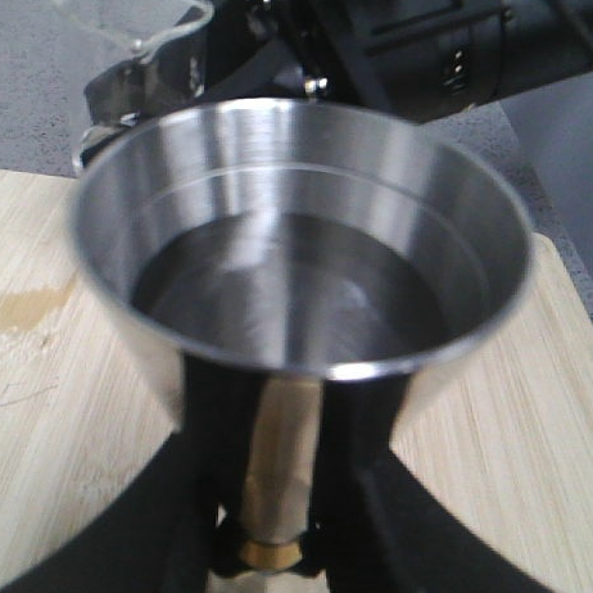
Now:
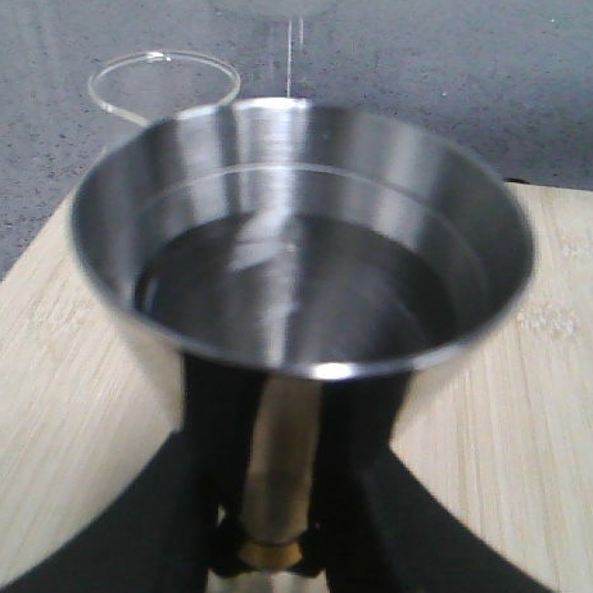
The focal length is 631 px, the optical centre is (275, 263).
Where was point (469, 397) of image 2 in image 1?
hidden
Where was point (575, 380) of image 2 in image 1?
hidden
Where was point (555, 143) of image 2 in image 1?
hidden
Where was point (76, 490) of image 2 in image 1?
out of view
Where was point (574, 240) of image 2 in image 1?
hidden
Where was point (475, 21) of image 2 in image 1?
hidden
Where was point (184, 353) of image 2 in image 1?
on the gripper
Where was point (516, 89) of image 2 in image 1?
hidden
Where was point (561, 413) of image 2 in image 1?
hidden
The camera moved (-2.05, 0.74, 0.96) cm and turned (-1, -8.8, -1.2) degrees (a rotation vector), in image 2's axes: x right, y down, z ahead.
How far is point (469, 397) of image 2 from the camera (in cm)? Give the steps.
In image 1: hidden, so can't triangulate
Depth by eye ≈ 19.0 cm
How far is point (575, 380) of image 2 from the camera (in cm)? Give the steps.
In image 1: hidden, so can't triangulate
Depth by eye ≈ 19.5 cm
